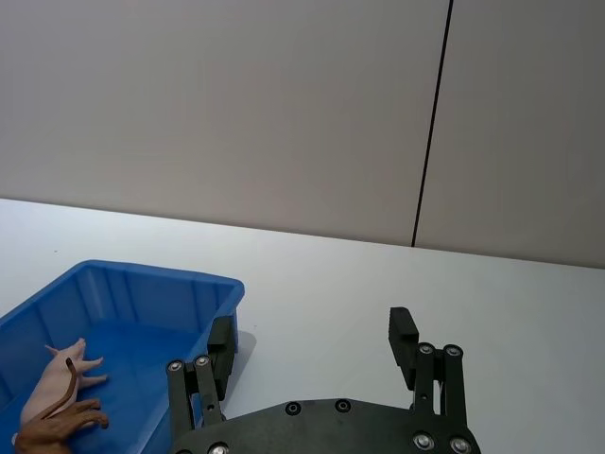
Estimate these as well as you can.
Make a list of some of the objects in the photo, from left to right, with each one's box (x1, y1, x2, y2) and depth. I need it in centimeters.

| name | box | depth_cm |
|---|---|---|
| blue plastic bin | [0, 261, 244, 454] | 38.9 |
| brown toy animal | [15, 358, 109, 454] | 24.9 |
| pink toy pig | [20, 338, 107, 426] | 29.2 |

